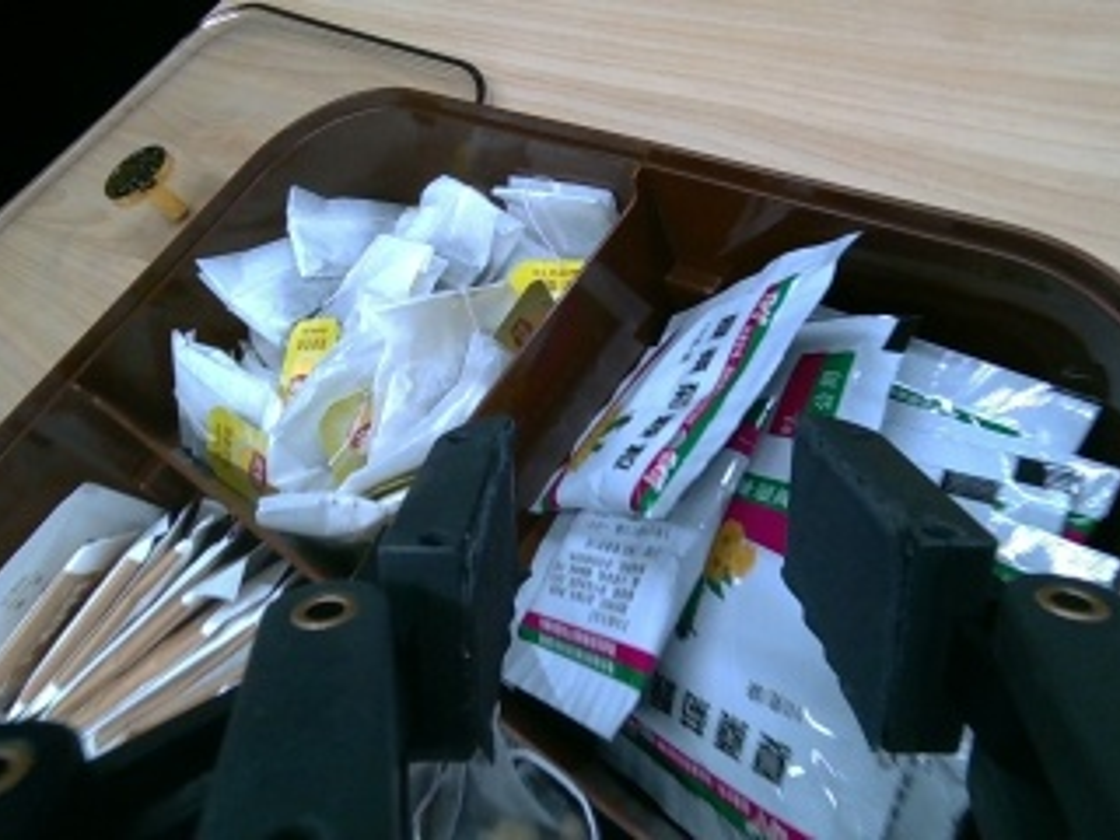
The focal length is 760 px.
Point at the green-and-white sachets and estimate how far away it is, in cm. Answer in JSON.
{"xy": [691, 421], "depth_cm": 15.8}
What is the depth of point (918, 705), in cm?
7.3
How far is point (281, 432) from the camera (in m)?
0.19
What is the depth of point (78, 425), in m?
0.22
